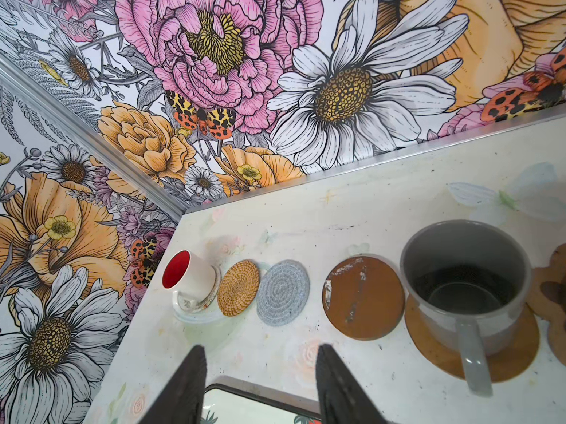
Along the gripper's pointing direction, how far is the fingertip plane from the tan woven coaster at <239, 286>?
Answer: 319 millimeters
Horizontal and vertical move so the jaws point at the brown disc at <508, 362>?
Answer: Right 236 millimeters / down 128 millimeters
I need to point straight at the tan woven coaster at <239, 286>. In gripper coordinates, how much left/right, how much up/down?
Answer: Left 37 millimeters / down 247 millimeters
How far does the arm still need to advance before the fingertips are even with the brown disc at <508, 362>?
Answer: 84 millimeters
